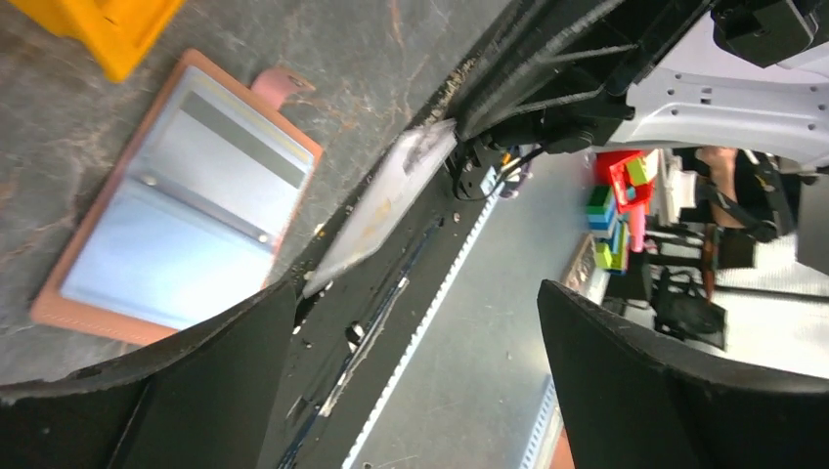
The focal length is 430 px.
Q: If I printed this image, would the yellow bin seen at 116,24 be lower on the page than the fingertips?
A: No
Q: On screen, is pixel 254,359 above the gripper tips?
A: No
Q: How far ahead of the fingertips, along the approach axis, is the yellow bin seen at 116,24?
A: Roughly 9.6 cm
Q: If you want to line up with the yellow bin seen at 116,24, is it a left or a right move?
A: Left
